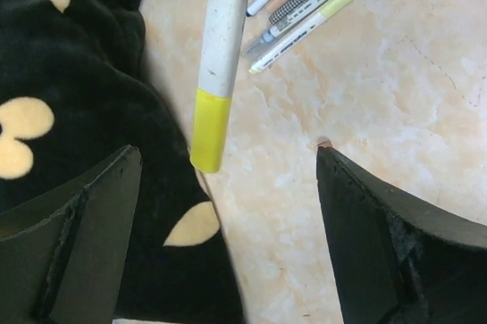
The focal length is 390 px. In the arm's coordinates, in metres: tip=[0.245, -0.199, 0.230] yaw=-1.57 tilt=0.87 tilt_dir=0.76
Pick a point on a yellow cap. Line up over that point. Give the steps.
Yellow cap: pixel (212, 105)
Spot straight below the gripper: (227, 159)
Offset right in the image ≈ 0.007 m (as if seen from straight overhead; perspective puts the point's pixel left of the landing spot)
Offset up in the image ≈ 0.026 m
Image right, in the arm's axes = (cos(yaw), sin(yaw)) = (cos(-1.57), sin(-1.57)) = (0.001, -1.000)
Image up, in the arm's axes = (-sin(yaw), cos(yaw)) = (1.000, 0.001)
Move = offset right × image right + offset up × image up = 0.007 × (0.001, -1.000) + 0.026 × (1.000, 0.001) = (0.026, -0.007) m
Target = tip + move = (0.245, -0.199) + (0.026, -0.007) = (0.271, -0.206) m
Distance to move = √(0.026² + (-0.007)²) = 0.027 m
Lined up to begin with (within 0.02 m)? 0.027 ≥ 0.02, so no
